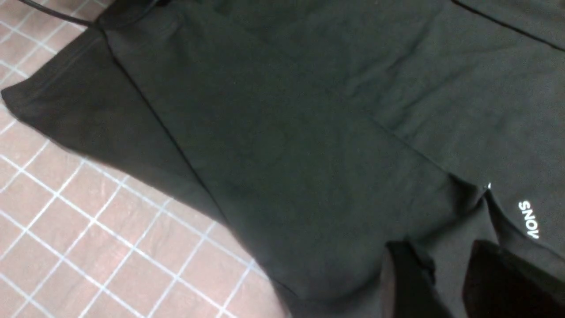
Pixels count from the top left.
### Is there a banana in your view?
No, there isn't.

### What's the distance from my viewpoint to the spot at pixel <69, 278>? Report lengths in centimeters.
about 34.3 centimetres

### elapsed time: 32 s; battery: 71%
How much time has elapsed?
32 seconds.

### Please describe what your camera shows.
A dark piece of fabric, which looks like a garment, is spread over a surface of small pinkish-beige tiles with pale lines. Some small white lettering is on the fabric at the right, and dark, blurry shapes that look like gripper fingers reach in from the bottom edge.

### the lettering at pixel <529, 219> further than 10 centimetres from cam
yes

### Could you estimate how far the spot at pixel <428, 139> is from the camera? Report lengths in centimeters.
about 37.6 centimetres

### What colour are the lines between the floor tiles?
The lines between the tiles are white.

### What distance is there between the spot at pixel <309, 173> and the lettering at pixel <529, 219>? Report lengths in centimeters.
about 19.1 centimetres

